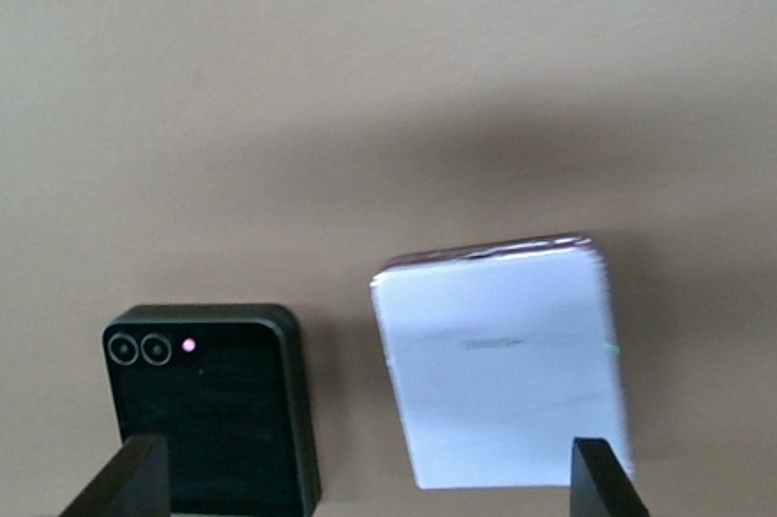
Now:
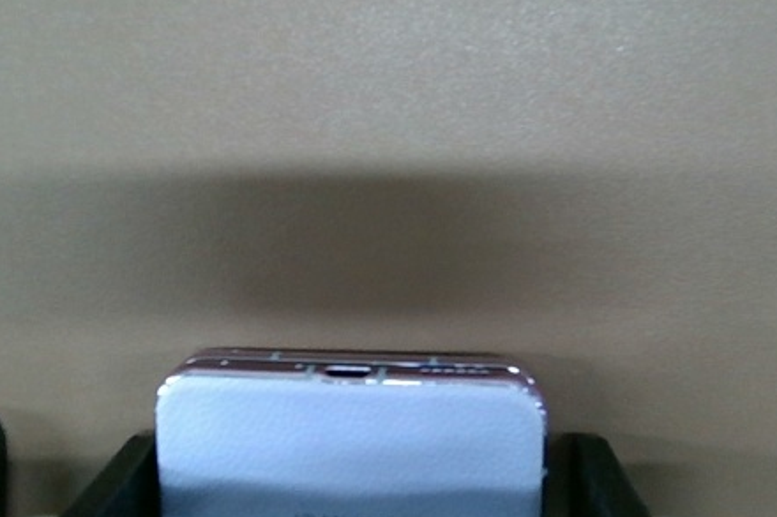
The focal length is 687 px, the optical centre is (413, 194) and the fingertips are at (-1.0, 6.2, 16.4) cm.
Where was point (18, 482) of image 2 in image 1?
[308, 344]
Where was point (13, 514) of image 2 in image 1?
[308, 362]
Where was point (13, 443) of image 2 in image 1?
[302, 323]
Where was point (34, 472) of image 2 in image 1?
[316, 337]
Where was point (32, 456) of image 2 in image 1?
[313, 328]
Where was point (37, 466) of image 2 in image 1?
[318, 333]
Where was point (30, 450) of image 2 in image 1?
[312, 325]
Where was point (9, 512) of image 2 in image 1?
[306, 361]
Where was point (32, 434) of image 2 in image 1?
[311, 317]
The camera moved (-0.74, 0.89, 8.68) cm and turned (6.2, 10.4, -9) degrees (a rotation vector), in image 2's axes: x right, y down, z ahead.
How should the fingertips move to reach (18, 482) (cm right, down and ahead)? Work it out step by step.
In image 1: (308, 344)
Lens distortion: small
With the camera's turn undone = (308, 344) rotated by (-6.2, -10.4, 9) degrees = (140, 403)
Shift in x = 140 - 18 = 122 px
Pixels from centre = 140 - 413 = -273 px
Depth = (focal length * move right - pixels from centre * move ahead) / shift = (687 * (-0.74) - (-273) * 8.68) / 122 = (-508.38 - (-2369.64)) / 122 = 1861.26 / 122 = 15.3 cm
Right of the camera ~ -9.0 cm
Down from the camera ~ 6.5 cm
Offset = (right, down, depth) - fingertips = (-9.0, 6.5, 15.3) - (-1.0, 6.2, 16.4) = (-8.0, 0.3, -1.1) cm
Is that point where the fingertips would close? no
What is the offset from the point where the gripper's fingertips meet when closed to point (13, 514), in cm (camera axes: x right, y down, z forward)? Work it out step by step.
In image 1: (308, 362)
Lens distortion: small
With the camera's turn undone = (308, 362) rotated by (-6.2, -10.4, 9) degrees = (136, 423)
Shift in x = 136 - 13 = 123 px
Pixels from centre = 136 - 413 = -277 px
Depth = (focal length * move right - pixels from centre * move ahead) / shift = (687 * (-0.74) - (-277) * 8.68) / 123 = (-508.38 - (-2404.36)) / 123 = 1895.98 / 123 = 15.4 cm
Right of the camera ~ -9.1 cm
Down from the camera ~ 7.3 cm
Offset = (right, down, depth) - fingertips = (-9.1, 7.3, 15.4) - (-1.0, 6.2, 16.4) = (-8.1, 1.1, -1.0) cm
Is that point where the fingertips would close? no
